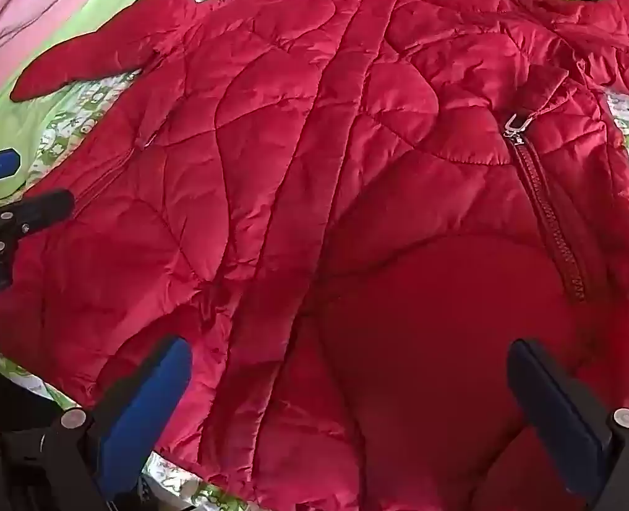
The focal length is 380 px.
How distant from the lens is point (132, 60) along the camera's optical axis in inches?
15.70

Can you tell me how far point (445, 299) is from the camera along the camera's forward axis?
19.4 cm

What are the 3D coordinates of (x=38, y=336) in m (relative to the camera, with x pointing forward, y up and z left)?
(0.244, -0.069, 0.225)

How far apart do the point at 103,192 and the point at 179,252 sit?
109 millimetres

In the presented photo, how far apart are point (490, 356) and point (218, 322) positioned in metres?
0.16

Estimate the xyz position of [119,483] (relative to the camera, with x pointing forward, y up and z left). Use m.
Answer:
(0.069, -0.054, 0.046)

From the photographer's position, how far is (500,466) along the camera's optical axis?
136mm

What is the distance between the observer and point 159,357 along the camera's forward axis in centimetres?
9.9

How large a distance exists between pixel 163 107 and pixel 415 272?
28.3 centimetres

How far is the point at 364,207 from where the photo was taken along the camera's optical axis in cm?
24.0

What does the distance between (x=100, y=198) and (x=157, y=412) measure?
257mm

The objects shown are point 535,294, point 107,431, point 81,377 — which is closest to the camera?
point 107,431

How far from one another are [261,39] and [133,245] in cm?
24.1

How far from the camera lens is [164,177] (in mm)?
289

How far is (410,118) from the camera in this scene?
0.27 metres

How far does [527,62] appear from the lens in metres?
0.26

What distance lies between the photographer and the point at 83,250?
0.860 ft

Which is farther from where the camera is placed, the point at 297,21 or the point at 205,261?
the point at 297,21

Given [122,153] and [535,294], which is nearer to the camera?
[535,294]

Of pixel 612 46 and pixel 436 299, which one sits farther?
pixel 612 46

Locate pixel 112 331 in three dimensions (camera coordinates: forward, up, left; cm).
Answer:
(23.0, -5.4, 13.8)

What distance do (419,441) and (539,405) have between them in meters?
0.09

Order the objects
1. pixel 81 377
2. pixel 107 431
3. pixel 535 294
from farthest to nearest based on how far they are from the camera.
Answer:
1. pixel 81 377
2. pixel 535 294
3. pixel 107 431
